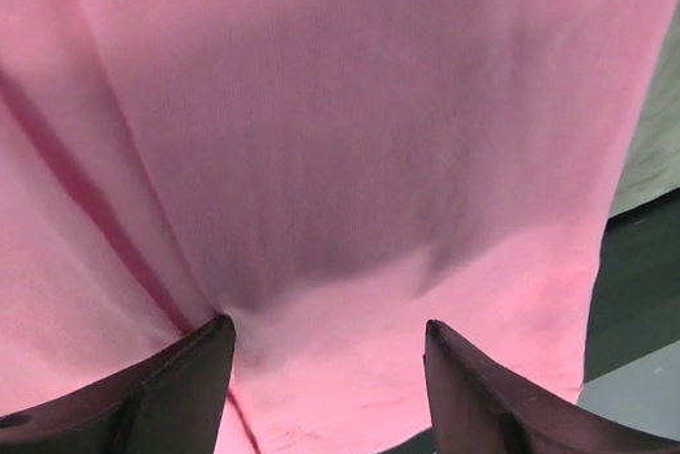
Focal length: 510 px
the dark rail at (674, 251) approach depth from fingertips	5 centimeters
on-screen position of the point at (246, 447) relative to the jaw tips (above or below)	below
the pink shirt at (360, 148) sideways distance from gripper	right by 1 centimeter
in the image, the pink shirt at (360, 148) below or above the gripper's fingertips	above
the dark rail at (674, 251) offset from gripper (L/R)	right by 14 centimeters
